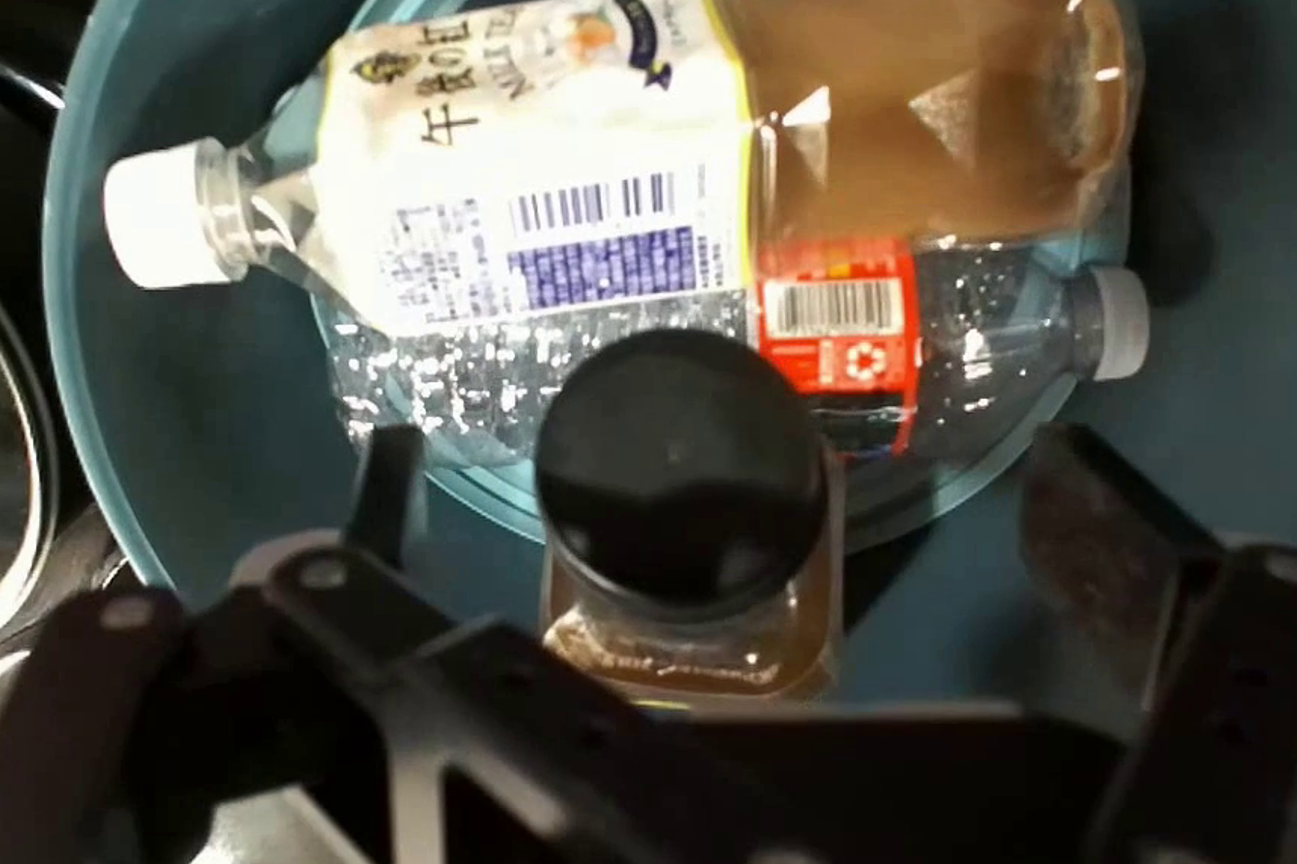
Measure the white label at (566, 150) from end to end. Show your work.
Actual span ≈ 8.9 cm
Edges: (316, 185), (750, 125)
Span in pixels = sqrt((750 - 316)^2 + (185 - 125)^2) = 438 px
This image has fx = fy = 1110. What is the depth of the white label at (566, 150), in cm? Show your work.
Depth = focal length * actual span / span in pixels = 1110 * 8.9 / 438 = 22.6 cm
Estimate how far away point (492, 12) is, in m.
0.244
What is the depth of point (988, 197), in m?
0.238
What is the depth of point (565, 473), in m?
0.164
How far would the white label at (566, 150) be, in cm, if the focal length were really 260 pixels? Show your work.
Depth = focal length * actual span / span in pixels = 260 * 8.9 / 438 = 5.3 cm
